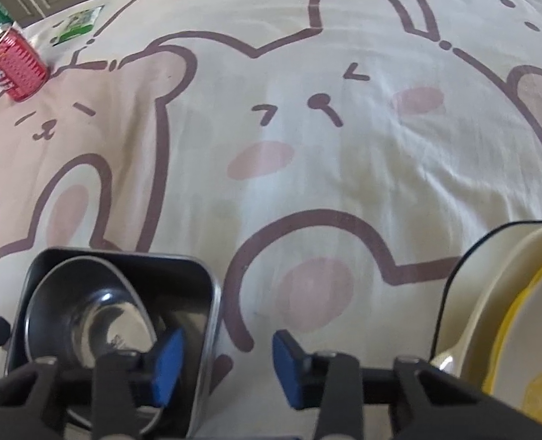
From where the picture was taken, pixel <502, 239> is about 17.3 centimetres away.
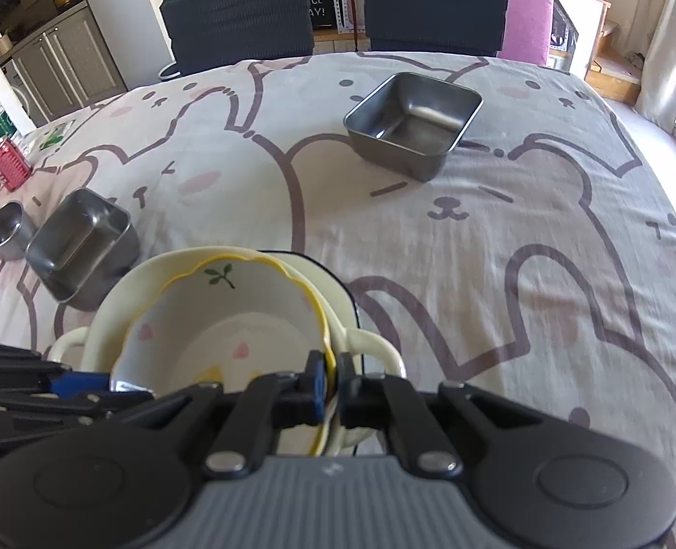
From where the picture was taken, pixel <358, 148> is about 32.5 centimetres away.
